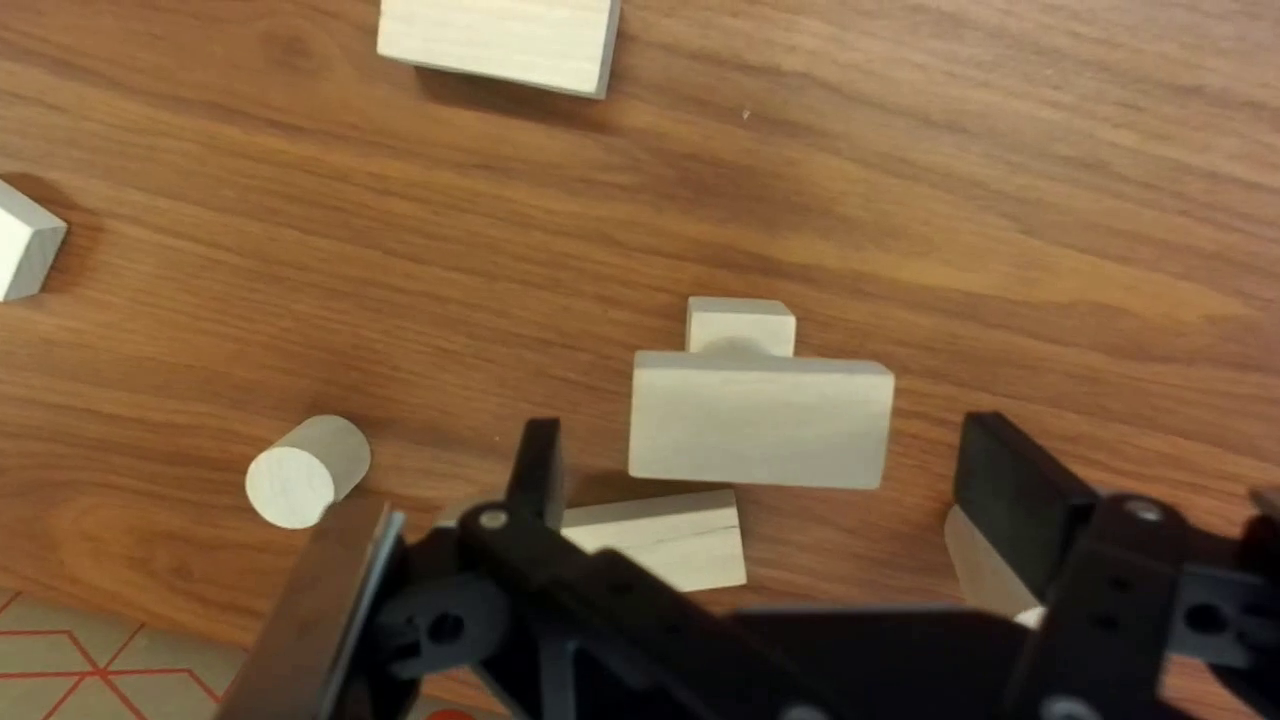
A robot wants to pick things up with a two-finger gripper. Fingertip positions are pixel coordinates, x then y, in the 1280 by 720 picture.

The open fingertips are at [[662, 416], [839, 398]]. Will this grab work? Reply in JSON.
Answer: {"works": false, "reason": "too_narrow"}

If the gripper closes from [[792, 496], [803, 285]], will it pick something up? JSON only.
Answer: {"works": true}

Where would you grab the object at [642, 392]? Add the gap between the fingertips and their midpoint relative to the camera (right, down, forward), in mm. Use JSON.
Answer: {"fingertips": [[599, 389], [900, 417]], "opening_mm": 87, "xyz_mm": [31, 12, 213]}

